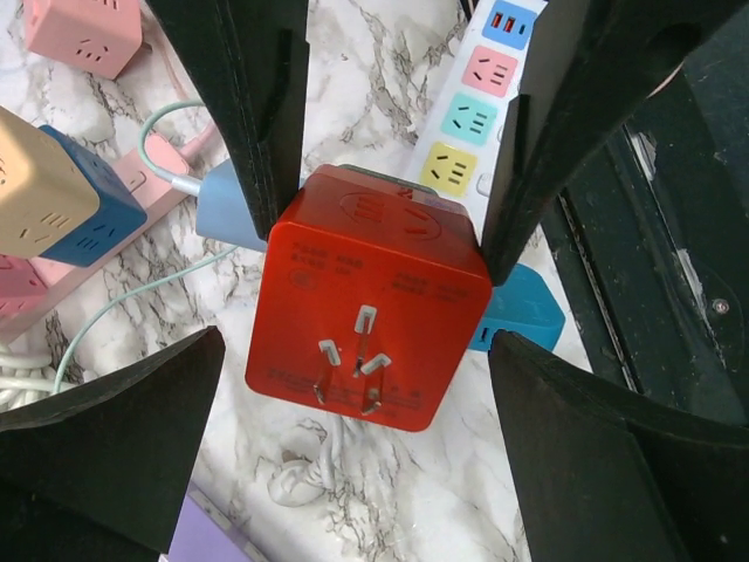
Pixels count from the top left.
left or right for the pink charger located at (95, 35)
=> left
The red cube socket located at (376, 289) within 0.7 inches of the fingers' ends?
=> no
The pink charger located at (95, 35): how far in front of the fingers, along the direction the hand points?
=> roughly 0.265 meters
